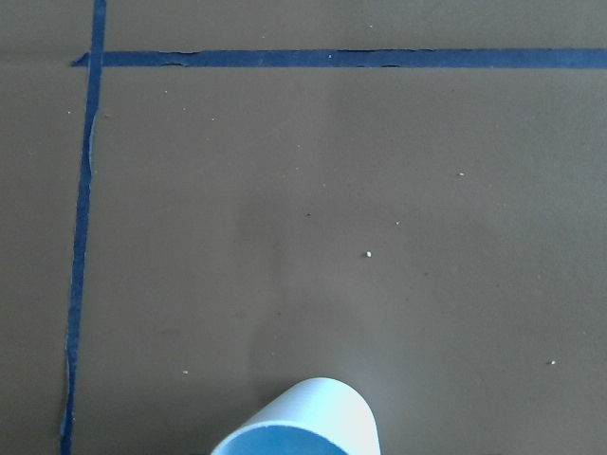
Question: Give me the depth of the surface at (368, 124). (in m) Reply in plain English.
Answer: Approximately 0.249m.

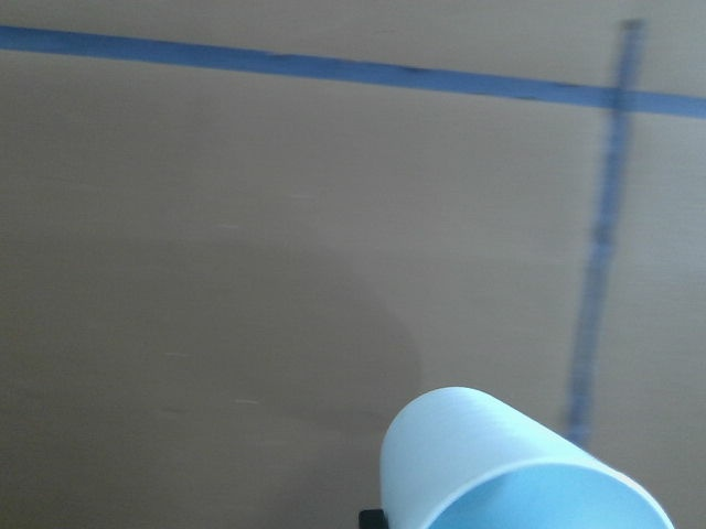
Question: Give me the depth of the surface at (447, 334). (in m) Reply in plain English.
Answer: Approximately 0.247m.

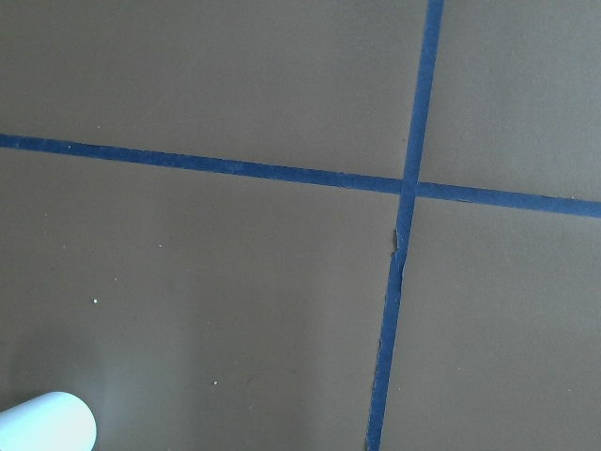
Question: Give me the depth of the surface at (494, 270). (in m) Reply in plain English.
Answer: Approximately 0.295m.

